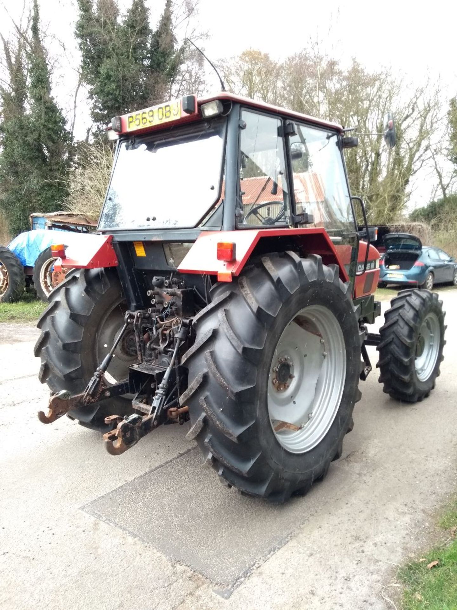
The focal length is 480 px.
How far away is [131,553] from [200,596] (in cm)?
45

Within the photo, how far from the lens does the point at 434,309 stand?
446 cm

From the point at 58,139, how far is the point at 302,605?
59.9ft

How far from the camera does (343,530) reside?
2582 mm

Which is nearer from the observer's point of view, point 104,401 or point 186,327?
point 186,327

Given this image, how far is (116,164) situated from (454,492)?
3.18 metres

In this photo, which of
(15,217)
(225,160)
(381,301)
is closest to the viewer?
(225,160)

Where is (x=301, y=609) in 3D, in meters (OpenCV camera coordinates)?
(0.31, 1.29, 2.05)

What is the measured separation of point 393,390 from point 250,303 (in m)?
2.36

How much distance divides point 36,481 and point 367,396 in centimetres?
300

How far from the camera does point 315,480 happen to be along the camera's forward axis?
2.97 meters

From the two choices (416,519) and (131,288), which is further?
(131,288)

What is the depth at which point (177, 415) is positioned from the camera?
9.09 ft

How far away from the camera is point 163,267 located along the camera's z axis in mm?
3211

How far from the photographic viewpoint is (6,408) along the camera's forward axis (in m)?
4.35

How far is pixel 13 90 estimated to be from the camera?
18125 mm

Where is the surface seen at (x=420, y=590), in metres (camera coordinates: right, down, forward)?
(0.84, 1.24, 2.09)

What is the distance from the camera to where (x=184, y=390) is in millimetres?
2906

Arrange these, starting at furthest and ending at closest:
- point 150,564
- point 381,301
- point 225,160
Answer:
1. point 381,301
2. point 225,160
3. point 150,564

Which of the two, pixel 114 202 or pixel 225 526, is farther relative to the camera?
pixel 114 202

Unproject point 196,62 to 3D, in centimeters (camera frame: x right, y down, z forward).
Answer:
(-123, -932, 1855)

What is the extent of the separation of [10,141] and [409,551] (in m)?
18.9

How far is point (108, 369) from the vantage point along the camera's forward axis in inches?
141
